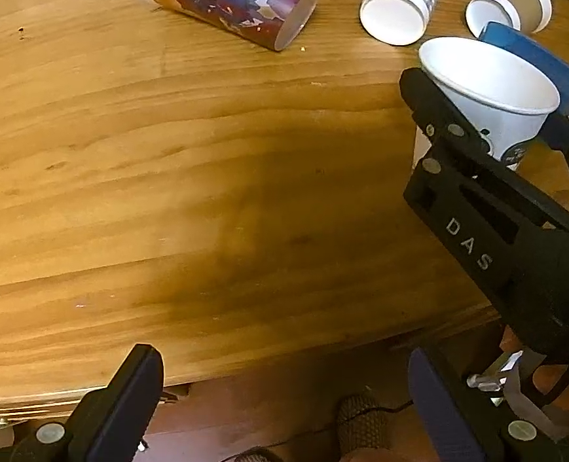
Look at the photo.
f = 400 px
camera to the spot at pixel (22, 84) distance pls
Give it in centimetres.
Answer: about 23.1 centimetres
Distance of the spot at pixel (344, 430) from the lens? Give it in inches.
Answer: about 32.1 inches
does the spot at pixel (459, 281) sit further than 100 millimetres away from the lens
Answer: yes
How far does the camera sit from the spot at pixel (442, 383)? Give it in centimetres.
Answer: about 8.9 centimetres
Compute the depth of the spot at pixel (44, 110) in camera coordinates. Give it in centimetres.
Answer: about 22.3 centimetres
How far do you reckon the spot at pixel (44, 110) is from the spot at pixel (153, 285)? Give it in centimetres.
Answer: about 14.7 centimetres
